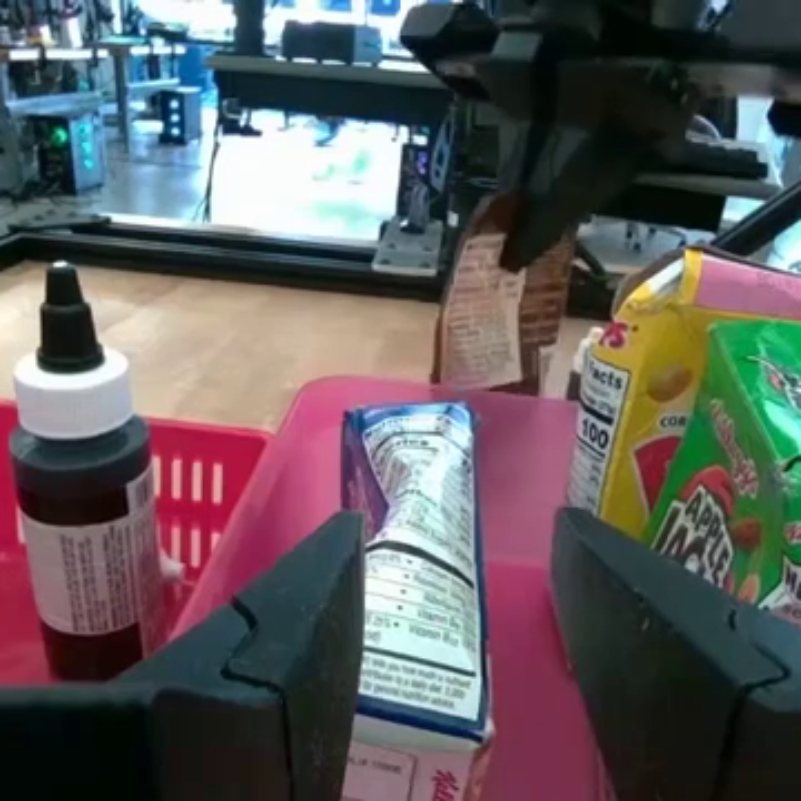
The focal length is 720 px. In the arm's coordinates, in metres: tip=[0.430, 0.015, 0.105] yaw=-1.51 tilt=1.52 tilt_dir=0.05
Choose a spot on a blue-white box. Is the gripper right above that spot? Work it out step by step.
Blue-white box: pixel (410, 584)
Going straight down, the gripper lands at: (432, 703)
Error right in the image: about -0.005 m
Error up in the image: about 0.022 m
Image right, in the arm's axes = (cos(yaw), sin(yaw)) = (cos(-1.51), sin(-1.51)) = (0.061, -0.998)
Image up, in the arm's axes = (-sin(yaw), cos(yaw)) = (0.998, 0.061)
Move = error right * image right + error up * image up = -0.005 * (0.061, -0.998) + 0.022 * (0.998, 0.061) = (0.022, 0.006) m
New position = tip + move = (0.430, 0.015) + (0.022, 0.006) = (0.452, 0.021) m
Distance to move = sqrt(0.022^2 + 0.006^2) = 0.023 m
Lined up (within 0.02 m)? 0.023 >= 0.02, so no
